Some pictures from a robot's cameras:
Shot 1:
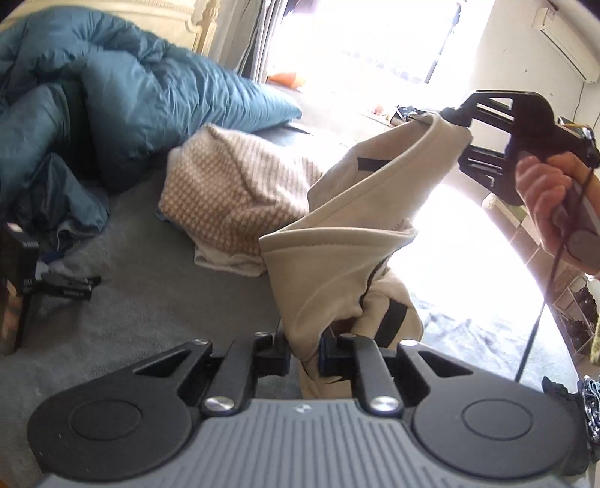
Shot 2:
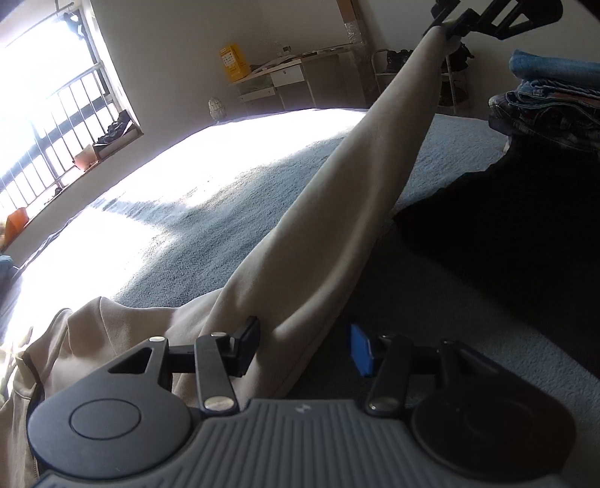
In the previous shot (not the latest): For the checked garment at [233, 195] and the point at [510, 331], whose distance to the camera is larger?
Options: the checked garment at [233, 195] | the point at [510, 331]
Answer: the point at [510, 331]
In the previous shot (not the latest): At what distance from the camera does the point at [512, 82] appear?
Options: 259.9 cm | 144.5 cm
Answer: 144.5 cm
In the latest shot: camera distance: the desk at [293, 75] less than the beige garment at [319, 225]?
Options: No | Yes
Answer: No
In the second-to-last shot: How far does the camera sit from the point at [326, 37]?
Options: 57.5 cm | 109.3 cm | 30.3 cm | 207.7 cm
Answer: 207.7 cm
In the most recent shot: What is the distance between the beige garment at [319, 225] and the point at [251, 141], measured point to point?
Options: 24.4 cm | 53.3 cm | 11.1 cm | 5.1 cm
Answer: 53.3 cm
